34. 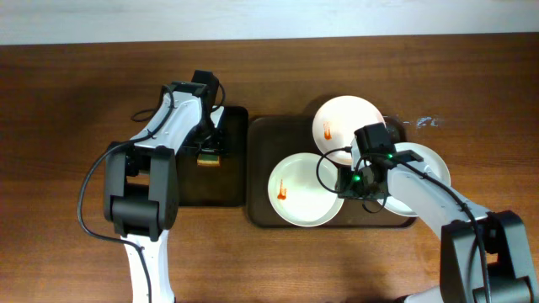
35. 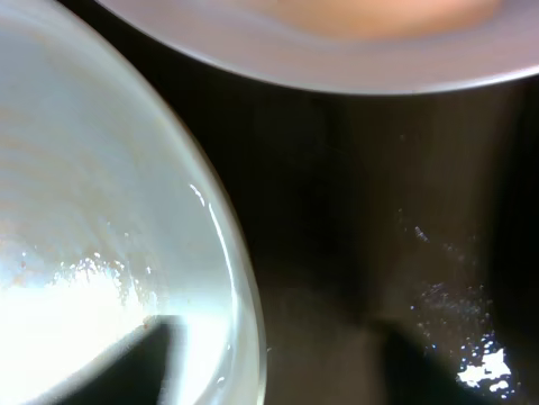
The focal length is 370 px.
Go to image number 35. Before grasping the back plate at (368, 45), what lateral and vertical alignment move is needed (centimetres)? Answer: right by 2.2, then up by 6.9
